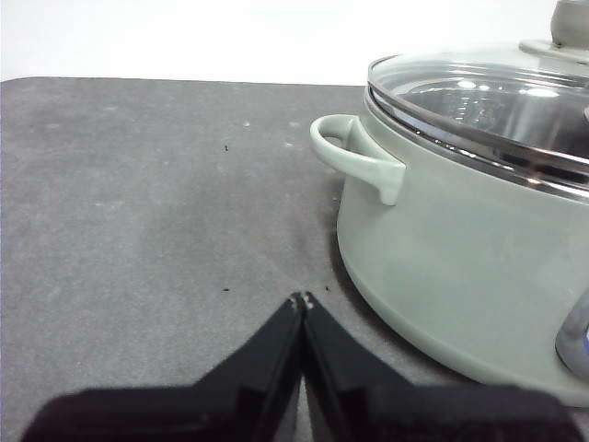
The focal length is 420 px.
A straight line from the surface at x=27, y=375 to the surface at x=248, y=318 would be 12.9 cm long.
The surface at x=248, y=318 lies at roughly 28.1 cm from the camera.
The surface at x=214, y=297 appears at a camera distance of 29.4 cm.
